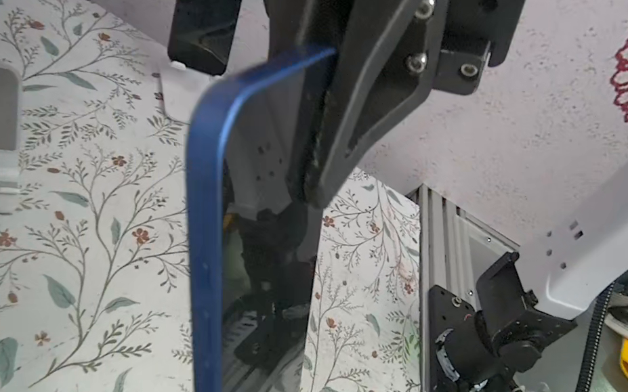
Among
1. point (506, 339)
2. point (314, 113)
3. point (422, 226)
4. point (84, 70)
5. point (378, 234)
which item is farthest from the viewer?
point (422, 226)

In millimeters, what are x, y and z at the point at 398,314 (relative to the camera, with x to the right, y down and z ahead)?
(99, 134, 528)

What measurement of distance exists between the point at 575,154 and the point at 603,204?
0.35m

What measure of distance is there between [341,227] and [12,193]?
0.35 metres

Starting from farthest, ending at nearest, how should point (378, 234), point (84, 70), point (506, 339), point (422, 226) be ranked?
point (422, 226)
point (378, 234)
point (84, 70)
point (506, 339)

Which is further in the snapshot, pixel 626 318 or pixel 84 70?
pixel 626 318

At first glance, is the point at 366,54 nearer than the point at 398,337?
Yes

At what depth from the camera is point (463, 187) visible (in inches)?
29.45

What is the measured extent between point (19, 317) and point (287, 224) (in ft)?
0.99

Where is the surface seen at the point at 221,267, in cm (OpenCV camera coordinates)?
(-1.9, 1.4, 9.1)

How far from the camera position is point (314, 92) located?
0.398 ft

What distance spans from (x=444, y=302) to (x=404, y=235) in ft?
0.37

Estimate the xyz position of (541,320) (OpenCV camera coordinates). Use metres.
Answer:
(0.206, 0.107, 0.401)

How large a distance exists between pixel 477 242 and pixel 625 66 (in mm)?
287

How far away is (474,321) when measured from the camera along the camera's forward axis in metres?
0.47

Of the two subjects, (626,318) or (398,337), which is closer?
(398,337)

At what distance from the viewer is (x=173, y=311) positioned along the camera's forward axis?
1.281 ft

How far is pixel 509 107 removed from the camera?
0.67 m

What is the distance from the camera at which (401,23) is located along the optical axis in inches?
5.18

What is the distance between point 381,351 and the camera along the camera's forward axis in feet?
1.56

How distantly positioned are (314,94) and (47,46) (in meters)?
0.52

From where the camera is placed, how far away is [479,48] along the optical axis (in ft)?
0.56

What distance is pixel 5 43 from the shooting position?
0.50 metres
